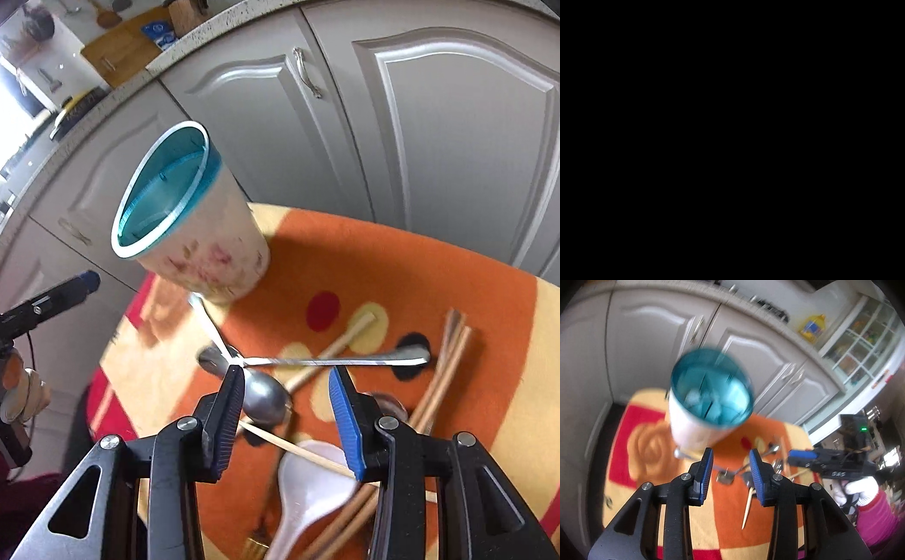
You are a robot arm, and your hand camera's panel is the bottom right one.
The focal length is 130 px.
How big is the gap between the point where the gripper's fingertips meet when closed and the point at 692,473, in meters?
0.053

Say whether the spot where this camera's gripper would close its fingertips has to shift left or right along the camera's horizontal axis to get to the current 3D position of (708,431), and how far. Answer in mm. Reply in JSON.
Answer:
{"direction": "left", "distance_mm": 25}

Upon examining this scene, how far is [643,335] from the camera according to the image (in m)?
0.351

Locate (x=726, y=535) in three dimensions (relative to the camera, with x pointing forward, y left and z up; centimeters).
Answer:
(16.3, 0.6, -19.3)

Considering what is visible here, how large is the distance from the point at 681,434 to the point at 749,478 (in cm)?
15.6

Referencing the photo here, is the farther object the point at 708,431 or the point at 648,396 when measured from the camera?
the point at 648,396

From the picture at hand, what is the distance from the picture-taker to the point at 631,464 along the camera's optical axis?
16.2 centimetres

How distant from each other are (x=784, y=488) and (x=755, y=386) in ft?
2.023

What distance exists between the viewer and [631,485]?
0.145 m

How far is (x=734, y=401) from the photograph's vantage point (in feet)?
0.688

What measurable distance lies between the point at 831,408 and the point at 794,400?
1.238 feet

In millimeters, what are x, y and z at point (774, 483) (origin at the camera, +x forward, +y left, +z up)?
(73, -27, -39)

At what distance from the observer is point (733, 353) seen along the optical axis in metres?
0.480

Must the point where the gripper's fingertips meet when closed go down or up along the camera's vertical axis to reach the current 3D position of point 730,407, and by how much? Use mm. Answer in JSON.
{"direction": "up", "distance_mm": 56}

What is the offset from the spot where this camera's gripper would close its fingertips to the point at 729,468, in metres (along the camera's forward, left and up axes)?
(0.115, 0.002, -0.058)

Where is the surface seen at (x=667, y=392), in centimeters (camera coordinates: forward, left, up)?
(27.9, 14.6, 6.6)

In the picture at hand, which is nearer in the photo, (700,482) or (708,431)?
(700,482)

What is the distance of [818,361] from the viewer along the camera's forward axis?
482 mm

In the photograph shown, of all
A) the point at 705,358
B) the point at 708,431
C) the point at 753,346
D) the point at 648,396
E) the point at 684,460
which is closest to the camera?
the point at 708,431

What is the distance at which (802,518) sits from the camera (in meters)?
0.236

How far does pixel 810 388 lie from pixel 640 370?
894 millimetres

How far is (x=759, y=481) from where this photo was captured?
0.257ft

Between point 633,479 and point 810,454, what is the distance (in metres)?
0.322

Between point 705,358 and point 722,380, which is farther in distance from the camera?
point 722,380

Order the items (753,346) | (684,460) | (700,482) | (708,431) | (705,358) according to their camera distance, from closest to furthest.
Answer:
(700,482) < (708,431) < (705,358) < (684,460) < (753,346)

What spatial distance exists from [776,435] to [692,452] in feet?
0.813

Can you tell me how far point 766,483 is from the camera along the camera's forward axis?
7.4cm
